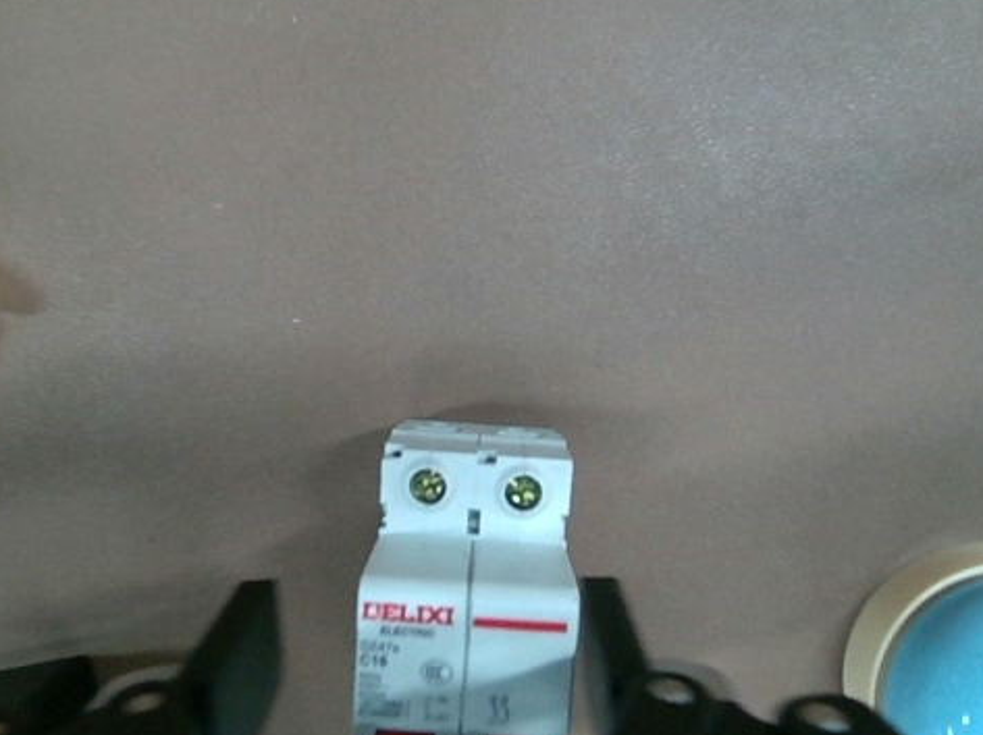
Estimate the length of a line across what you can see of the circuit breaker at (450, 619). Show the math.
Actual size ≈ 3.6 cm
Edge pixels: (356, 616), (580, 624)
Size in the image = √((580 - 356)² + (624 - 616)²) = 224 px
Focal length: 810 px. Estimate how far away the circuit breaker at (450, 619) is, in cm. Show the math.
Distance = focal length · actual size / size in the image = 810 · 3.6 / 224 = 13.0 cm
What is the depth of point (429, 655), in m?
0.128
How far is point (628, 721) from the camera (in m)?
0.106
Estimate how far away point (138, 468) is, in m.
0.194
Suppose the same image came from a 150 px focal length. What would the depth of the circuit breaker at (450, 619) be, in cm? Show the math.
Distance = focal length · actual size / size in the image = 150 · 3.6 / 224 = 2.4 cm
